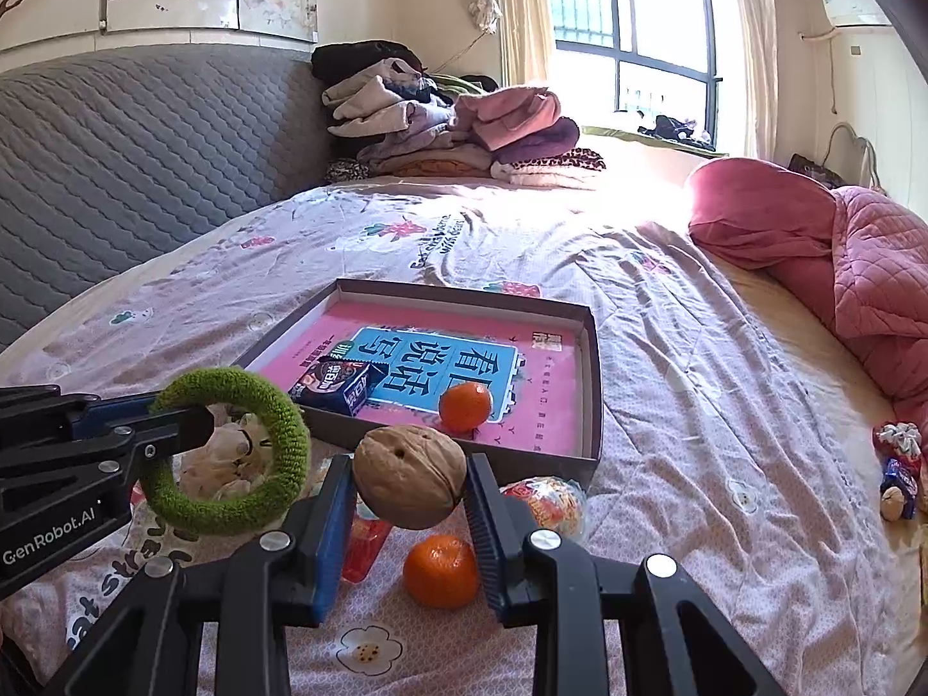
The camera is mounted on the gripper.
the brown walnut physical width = 3.1 centimetres.
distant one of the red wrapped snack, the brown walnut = The red wrapped snack.
